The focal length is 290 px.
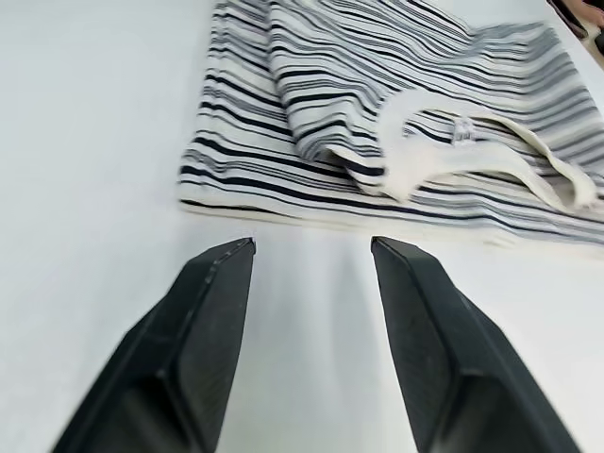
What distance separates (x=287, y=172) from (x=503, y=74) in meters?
0.225

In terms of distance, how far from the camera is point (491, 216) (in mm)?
164

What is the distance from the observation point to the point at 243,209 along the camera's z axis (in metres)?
0.135

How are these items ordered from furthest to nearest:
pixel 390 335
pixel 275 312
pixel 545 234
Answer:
pixel 545 234
pixel 275 312
pixel 390 335

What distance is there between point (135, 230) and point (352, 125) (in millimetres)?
116

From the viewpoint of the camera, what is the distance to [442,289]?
6.3 cm

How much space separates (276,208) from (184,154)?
0.051m

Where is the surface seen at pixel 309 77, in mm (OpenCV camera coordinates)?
(3, -91, 160)

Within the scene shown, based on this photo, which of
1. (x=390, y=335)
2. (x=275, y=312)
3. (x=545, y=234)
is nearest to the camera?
(x=390, y=335)

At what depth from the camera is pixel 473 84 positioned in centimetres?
22.3

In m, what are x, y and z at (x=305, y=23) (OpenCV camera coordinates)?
(0.000, -0.138, 0.182)

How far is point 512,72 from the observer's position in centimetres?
24.2

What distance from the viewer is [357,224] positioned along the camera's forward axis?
0.476 feet

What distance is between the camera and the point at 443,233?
0.519ft

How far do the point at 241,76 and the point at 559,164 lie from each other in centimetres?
21.3

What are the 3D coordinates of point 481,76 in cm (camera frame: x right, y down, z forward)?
(14.3, -13.2, 23.1)

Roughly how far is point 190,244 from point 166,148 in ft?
0.170

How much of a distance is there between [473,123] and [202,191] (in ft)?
0.606

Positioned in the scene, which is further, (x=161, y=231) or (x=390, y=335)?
(x=161, y=231)

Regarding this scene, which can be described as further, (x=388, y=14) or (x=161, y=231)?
(x=388, y=14)

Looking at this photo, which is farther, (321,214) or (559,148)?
(559,148)

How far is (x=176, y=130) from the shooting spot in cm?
14.3

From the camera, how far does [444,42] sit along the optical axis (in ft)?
0.787
